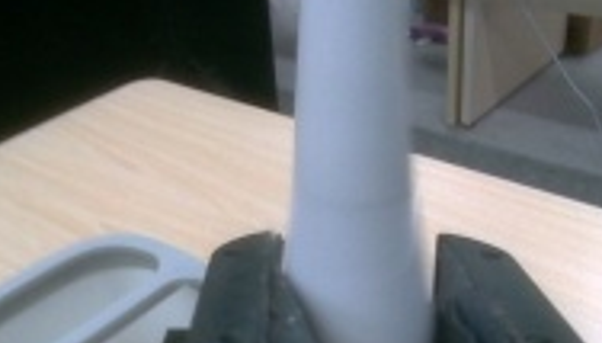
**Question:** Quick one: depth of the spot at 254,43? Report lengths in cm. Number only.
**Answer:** 144.7

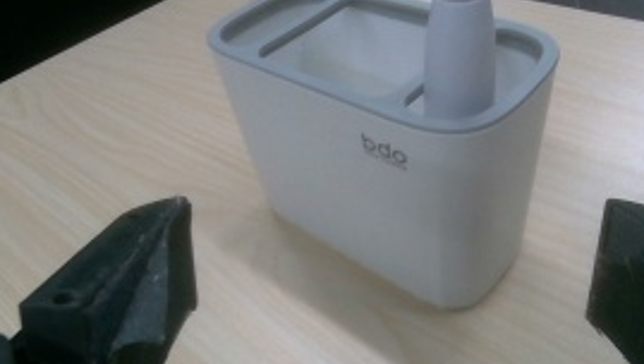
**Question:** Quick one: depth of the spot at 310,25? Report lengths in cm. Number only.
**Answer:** 24.4

